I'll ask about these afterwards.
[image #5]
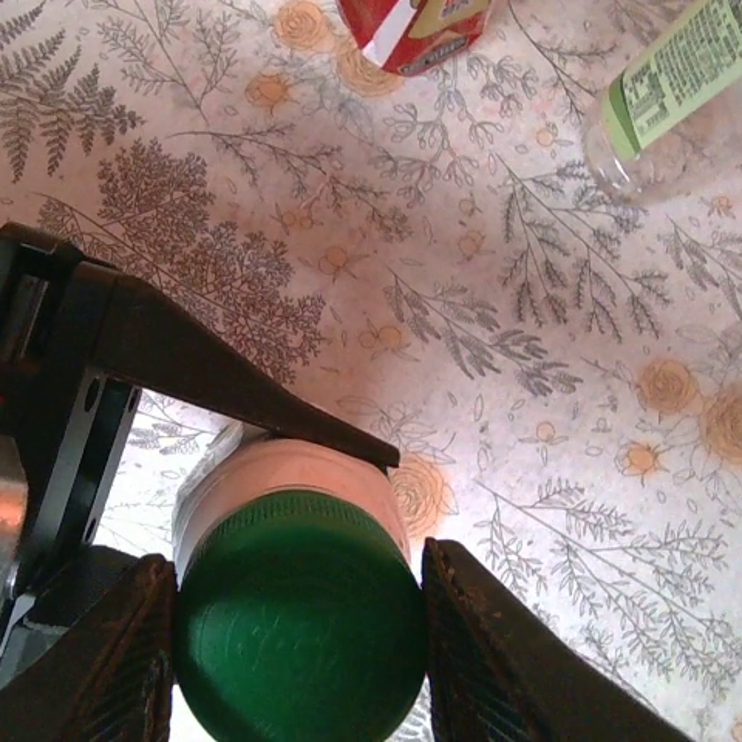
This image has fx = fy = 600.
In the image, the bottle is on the right.
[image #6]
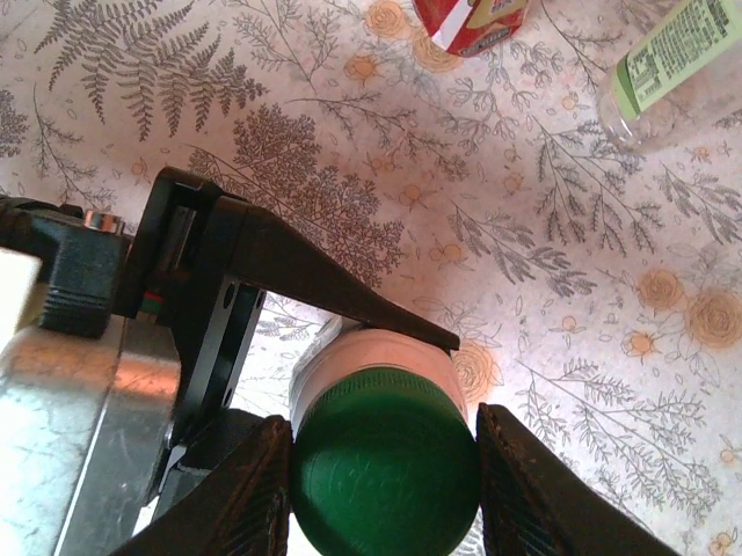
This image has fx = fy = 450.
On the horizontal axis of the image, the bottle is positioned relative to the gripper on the right.
